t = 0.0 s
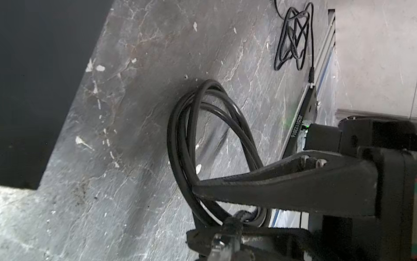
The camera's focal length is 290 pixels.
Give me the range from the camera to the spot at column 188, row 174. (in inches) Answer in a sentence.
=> The depth of the spot at column 188, row 174 is 6 inches.
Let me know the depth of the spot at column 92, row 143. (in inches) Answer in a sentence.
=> The z-distance from the camera to the spot at column 92, row 143 is 6 inches.
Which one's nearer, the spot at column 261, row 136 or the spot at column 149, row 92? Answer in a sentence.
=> Of the spot at column 261, row 136 and the spot at column 149, row 92, the shallower in depth is the spot at column 149, row 92.
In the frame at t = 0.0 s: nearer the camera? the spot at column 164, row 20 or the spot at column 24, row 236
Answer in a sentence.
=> Weighing the spot at column 164, row 20 against the spot at column 24, row 236 for camera distance, the nearer is the spot at column 24, row 236.
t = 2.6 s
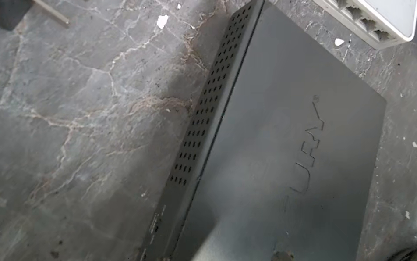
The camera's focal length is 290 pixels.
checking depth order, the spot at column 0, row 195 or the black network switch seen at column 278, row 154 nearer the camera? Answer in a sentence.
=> Between the spot at column 0, row 195 and the black network switch seen at column 278, row 154, the lens is nearest to the spot at column 0, row 195.
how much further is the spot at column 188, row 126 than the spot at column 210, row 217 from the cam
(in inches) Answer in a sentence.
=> The additional distance from the camera to the spot at column 188, row 126, beyond the spot at column 210, row 217, is 1 inch.
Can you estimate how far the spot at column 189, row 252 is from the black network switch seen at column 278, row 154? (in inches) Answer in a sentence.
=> The distance separating the black network switch seen at column 278, row 154 and the spot at column 189, row 252 is roughly 2 inches.
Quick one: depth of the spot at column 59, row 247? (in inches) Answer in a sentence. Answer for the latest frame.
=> From where the picture was taken, the spot at column 59, row 247 is about 5 inches away.
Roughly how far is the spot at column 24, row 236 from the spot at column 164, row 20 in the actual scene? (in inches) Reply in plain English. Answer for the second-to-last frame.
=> Straight-line distance, the spot at column 24, row 236 to the spot at column 164, row 20: 5 inches.
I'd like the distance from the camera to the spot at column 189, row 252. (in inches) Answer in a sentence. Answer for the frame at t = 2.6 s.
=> The distance between the lens and the spot at column 189, row 252 is 4 inches.
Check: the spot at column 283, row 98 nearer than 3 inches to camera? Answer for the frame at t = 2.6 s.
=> no
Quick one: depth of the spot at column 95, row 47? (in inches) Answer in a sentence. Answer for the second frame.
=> The distance between the camera and the spot at column 95, row 47 comes out to 5 inches.
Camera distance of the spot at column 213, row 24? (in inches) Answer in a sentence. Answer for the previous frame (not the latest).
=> The spot at column 213, row 24 is at a depth of 8 inches.
